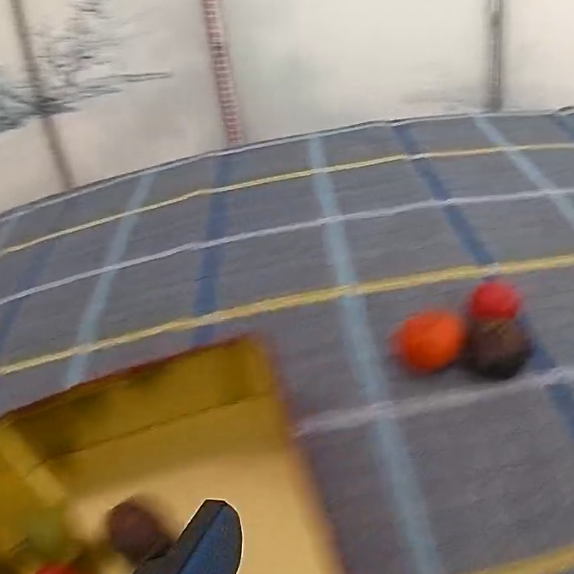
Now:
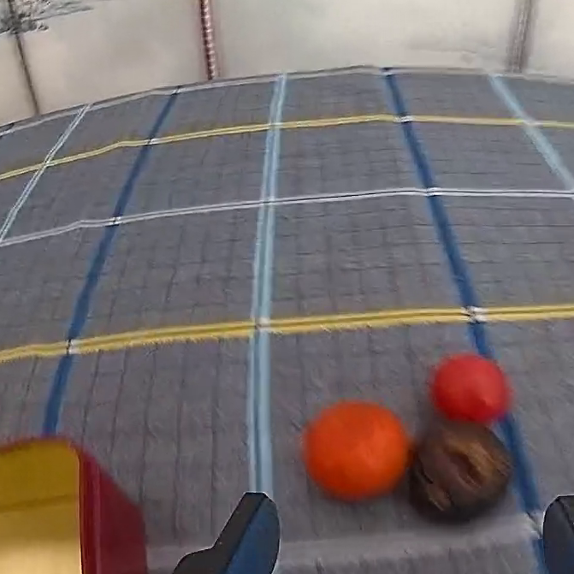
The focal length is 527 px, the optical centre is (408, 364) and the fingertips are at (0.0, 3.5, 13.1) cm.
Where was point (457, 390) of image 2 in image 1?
[490, 300]
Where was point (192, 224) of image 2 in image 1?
[277, 239]
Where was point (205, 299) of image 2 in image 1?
[301, 281]
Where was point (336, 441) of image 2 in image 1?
[417, 331]
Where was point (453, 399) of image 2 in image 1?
[489, 305]
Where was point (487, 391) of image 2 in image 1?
[510, 298]
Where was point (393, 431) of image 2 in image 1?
[453, 325]
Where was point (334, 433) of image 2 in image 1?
[414, 327]
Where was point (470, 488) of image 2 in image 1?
[505, 349]
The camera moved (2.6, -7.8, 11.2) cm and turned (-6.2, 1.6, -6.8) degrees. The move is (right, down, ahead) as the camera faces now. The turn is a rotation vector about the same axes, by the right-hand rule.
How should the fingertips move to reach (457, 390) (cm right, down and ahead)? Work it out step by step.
In image 1: (490, 300)
Lens distortion: small
With the camera's turn undone = (490, 300) rotated by (6.2, -1.6, 6.8) degrees = (487, 251)
Shift in y = 251 - 390 = -139 px
Pixels from centre = 251 - 364 = -113 px
Depth = (focal length * move down - pixels from centre * move ahead) / shift = (527 * (-7.8) - (-113) * 11.2) / (-139) = (-4110.6 - (-1265.6)) / (-139) = -2845 / (-139) = 20.5 cm
Right of the camera = (x - centre x) * depth / focal length = (457 - 408) * 20.5 / 527 = 1.9 cm
Down from the camera = (y - centre y) * depth / focal length = (390 - 364) * 20.5 / 527 = 1.0 cm
Offset = (right, down, depth) - fingertips = (1.9, 1.0, 20.5) - (0.0, 3.5, 13.1) = (1.9, -2.5, 7.4) cm
Between the fingers? no
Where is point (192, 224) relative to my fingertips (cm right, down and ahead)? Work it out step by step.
In image 1: (277, 239)
Lens distortion: too large to triangulate
Depth by eye ≈ 29.4 cm
Right of the camera ≈ -13.1 cm
Down from the camera ≈ -8.5 cm
Offset = (right, down, depth) - fingertips = (-13.1, -8.5, 29.4) - (0.0, 3.5, 13.1) = (-13.1, -12.0, 16.3) cm
Between the fingers? no
